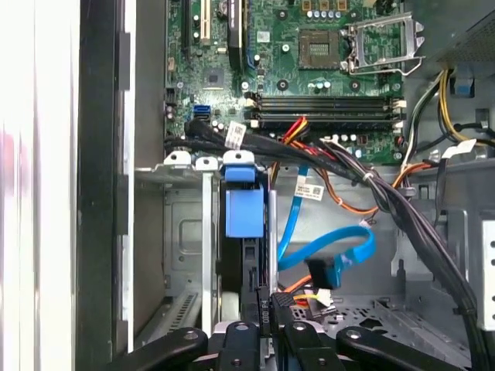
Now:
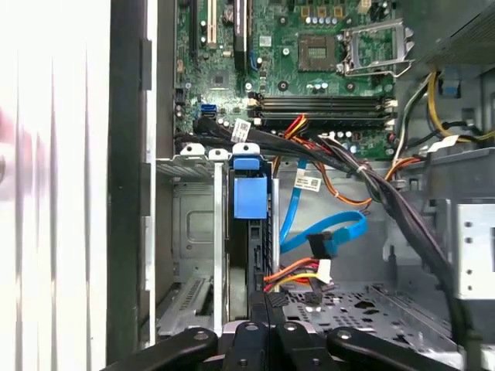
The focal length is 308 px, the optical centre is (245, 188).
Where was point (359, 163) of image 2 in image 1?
[365, 169]
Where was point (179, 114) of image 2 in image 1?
[169, 116]
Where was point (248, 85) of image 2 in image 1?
[245, 84]
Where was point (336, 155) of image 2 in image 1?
[339, 161]
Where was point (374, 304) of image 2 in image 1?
[382, 323]
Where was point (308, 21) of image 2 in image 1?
[309, 15]
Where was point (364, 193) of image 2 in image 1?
[370, 201]
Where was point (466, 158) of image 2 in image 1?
[487, 166]
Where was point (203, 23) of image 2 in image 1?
[196, 17]
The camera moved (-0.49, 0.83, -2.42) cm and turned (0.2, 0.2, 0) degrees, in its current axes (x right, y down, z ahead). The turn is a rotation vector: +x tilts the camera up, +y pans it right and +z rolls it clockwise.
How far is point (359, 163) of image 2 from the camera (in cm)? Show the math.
In image 1: (365, 169)
Lens distortion: small
Without the rotation = (365, 169) rotated by (-0.2, -0.2, 0) degrees = (364, 170)
Shift in y = 170 - 163 = 7 px, too small to triangulate
Estimated depth ~ 27.5 cm
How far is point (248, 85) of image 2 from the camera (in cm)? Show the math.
In image 1: (245, 84)
Lens distortion: small
Without the rotation = (245, 84) rotated by (-0.2, -0.2, 0) degrees = (244, 85)
Shift in x = 244 - 248 = -4 px, too small to triangulate
Estimated depth ~ 34.1 cm
